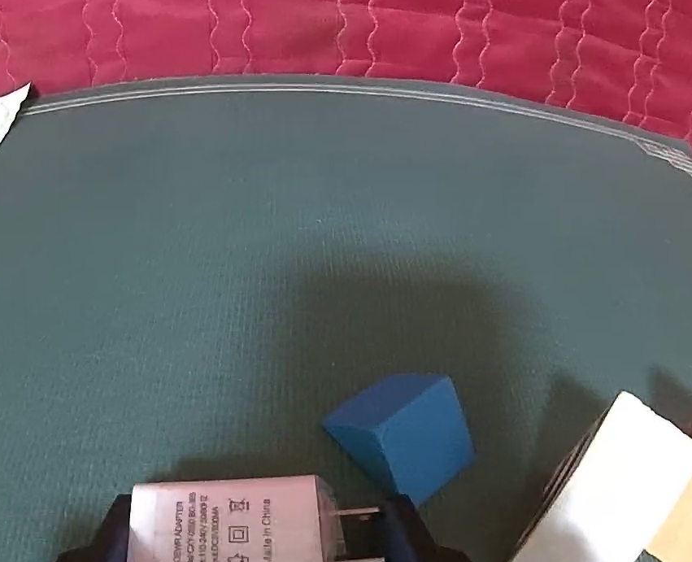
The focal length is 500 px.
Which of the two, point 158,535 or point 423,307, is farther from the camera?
point 423,307

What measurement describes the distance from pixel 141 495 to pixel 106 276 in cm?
11.2

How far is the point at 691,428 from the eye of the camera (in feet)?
0.521

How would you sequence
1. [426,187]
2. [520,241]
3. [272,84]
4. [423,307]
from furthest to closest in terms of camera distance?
[272,84]
[426,187]
[520,241]
[423,307]

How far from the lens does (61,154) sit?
0.265m

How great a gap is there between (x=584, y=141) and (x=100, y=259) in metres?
0.359

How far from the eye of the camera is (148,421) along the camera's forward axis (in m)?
0.135

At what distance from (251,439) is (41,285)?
11.4 centimetres

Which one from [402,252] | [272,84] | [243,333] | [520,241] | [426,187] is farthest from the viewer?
[272,84]

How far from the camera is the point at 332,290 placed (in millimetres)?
189

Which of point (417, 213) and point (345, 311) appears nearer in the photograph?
point (345, 311)

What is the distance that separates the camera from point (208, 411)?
0.462 feet

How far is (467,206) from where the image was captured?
250 mm

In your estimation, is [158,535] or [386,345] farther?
[386,345]

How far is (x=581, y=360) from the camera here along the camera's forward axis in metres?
0.177

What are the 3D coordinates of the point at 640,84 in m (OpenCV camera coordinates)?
(0.309, -0.216, 0.428)

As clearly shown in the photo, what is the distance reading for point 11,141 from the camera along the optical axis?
11.16 inches

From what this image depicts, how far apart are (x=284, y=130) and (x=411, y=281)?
0.148 metres

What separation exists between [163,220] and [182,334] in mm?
73

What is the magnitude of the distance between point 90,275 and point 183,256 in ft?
0.127

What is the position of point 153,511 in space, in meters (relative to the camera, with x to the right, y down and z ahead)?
(-0.041, 0.049, 0.093)

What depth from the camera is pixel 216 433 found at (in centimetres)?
13.6

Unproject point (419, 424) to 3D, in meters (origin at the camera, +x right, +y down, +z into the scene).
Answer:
(0.020, 0.037, 0.127)
